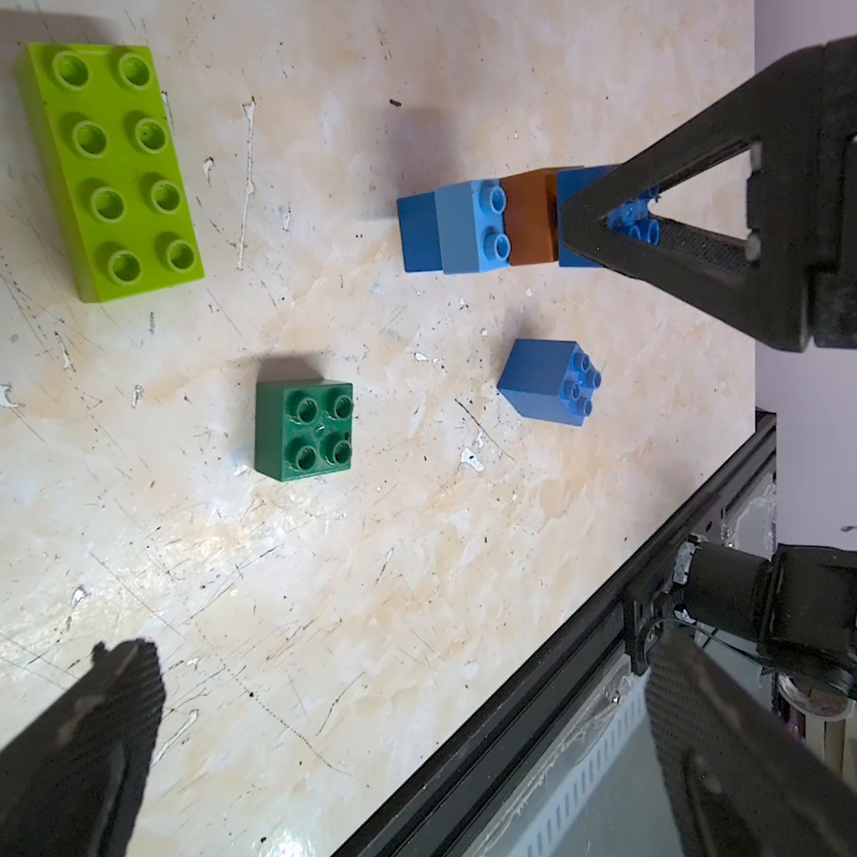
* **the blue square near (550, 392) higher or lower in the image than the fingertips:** higher
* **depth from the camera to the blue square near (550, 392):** 29.0 centimetres
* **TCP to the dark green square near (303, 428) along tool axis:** 10.8 centimetres
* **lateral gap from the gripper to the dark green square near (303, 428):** left 3.4 centimetres
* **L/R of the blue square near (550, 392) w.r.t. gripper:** right
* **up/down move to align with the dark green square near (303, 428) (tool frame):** down 2.5 centimetres
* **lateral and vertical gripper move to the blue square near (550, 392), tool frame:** right 7.9 centimetres, down 5.9 centimetres
